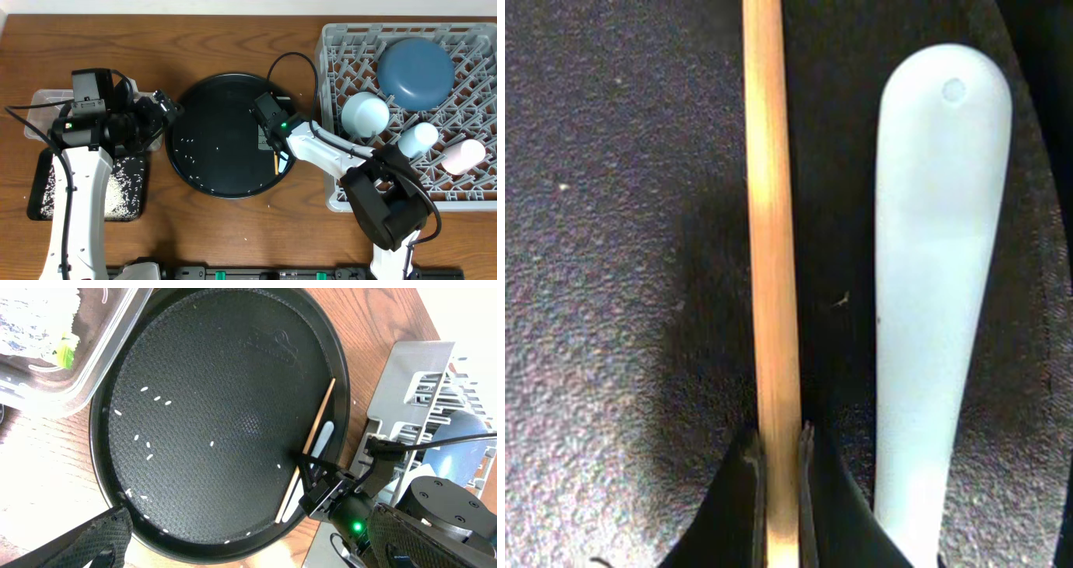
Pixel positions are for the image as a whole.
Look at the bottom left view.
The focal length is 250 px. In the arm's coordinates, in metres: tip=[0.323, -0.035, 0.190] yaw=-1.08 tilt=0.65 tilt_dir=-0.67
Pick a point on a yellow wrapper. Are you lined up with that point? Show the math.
Yellow wrapper: at (67, 354)
Where the gripper would land if lowered vertically: (137, 427)
Offset right in the picture ≈ -0.051 m
Offset up in the picture ≈ 0.067 m
Picture right, in the arm's axes = (cos(yaw), sin(yaw)) = (cos(-1.08), sin(-1.08)) = (0.471, -0.882)
Picture up, in the arm's axes = (-sin(yaw), cos(yaw)) = (0.882, 0.471)
Move = offset right * picture right + offset up * picture up = -0.051 * (0.471, -0.882) + 0.067 * (0.882, 0.471) = (0.035, 0.077) m
New position = tip + move = (0.323, -0.035) + (0.035, 0.077) = (0.358, 0.042) m
Length of the move = sqrt(0.035^2 + 0.077^2) = 0.085 m
Lined up (within 0.02 m)? 0.085 >= 0.02, so no
